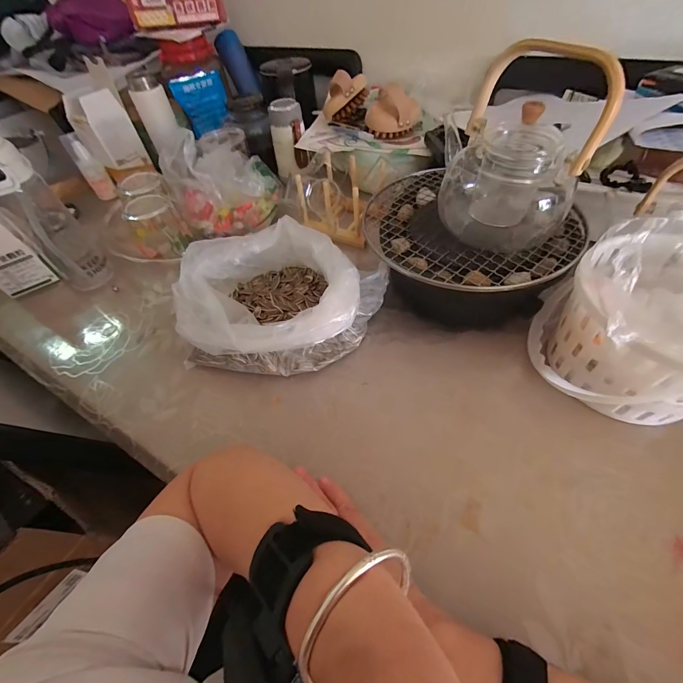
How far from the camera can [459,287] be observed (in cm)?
36.0

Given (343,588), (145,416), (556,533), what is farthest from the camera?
(145,416)

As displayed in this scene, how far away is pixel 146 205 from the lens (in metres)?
0.594

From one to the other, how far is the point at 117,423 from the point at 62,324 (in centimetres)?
33.1

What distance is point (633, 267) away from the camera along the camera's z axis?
0.938 ft

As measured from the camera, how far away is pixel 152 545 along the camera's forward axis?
197 mm

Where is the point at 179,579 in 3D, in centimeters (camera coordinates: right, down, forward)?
(-9.8, 14.4, 19.5)

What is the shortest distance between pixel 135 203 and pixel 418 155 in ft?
1.711

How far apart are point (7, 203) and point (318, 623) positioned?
2.134ft

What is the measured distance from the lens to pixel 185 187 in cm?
55.5

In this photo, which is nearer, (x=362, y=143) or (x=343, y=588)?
(x=343, y=588)

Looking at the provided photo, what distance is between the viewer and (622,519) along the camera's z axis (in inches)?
11.44

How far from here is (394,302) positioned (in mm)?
467

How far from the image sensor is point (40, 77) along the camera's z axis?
32.75 inches

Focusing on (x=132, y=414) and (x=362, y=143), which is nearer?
(x=132, y=414)

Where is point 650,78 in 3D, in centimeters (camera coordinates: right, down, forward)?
(45.1, -38.4, 47.1)

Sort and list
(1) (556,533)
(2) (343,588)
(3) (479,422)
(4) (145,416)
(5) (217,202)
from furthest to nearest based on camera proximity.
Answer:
(5) (217,202)
(4) (145,416)
(3) (479,422)
(1) (556,533)
(2) (343,588)

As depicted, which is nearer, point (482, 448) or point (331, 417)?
point (482, 448)

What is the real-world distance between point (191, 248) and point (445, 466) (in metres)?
0.391

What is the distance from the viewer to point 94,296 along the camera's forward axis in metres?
0.557

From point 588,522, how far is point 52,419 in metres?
1.130

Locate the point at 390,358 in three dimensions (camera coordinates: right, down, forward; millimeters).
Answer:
(63, 22, 413)

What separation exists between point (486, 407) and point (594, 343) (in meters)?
0.118
